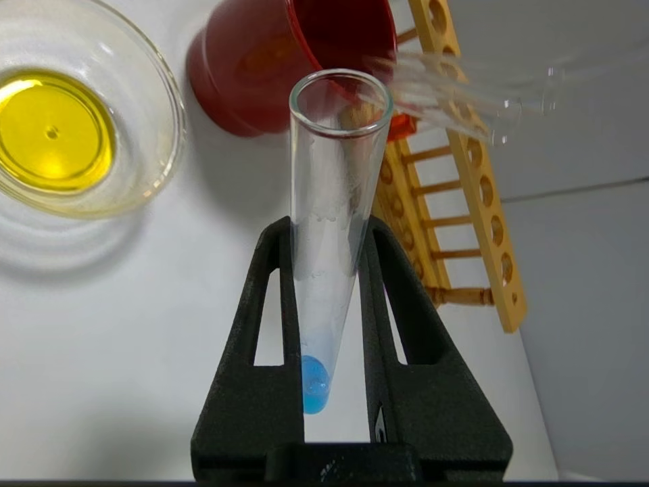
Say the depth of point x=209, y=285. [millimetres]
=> The camera is 240 millimetres from point x=209, y=285.
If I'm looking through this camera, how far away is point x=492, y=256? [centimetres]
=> 31.5 centimetres from the camera.
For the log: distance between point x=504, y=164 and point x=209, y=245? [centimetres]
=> Around 38.0 centimetres.
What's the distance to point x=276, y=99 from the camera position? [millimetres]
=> Approximately 214 millimetres.
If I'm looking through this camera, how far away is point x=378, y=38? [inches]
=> Maybe 9.4 inches.
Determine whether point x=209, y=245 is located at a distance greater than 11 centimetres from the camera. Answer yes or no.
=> Yes.
